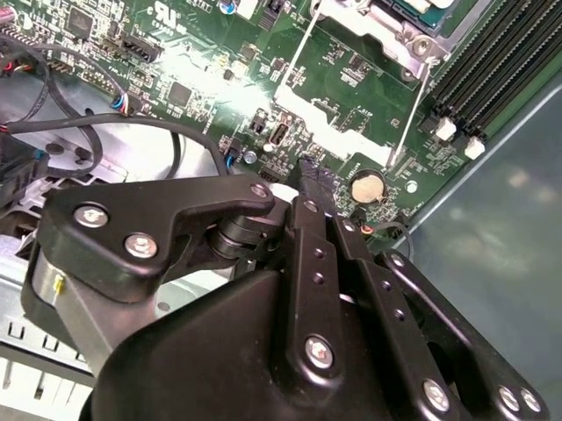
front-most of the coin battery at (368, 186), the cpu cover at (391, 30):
the cpu cover
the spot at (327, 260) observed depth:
9 cm
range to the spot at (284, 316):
7 cm
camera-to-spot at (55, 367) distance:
20 cm
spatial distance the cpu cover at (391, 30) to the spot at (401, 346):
15 cm
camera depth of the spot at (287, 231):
11 cm
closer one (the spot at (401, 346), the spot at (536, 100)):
the spot at (401, 346)
